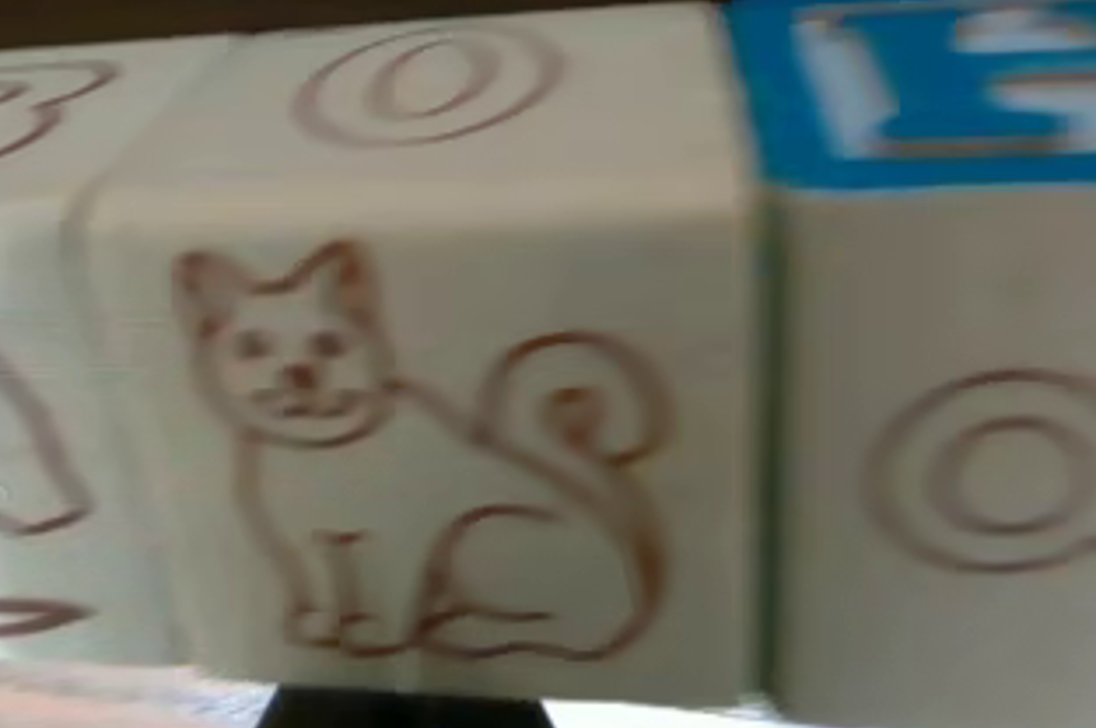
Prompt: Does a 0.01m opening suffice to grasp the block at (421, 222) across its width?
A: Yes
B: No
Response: B

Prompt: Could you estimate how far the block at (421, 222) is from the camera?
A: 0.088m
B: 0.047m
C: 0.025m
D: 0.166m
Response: B

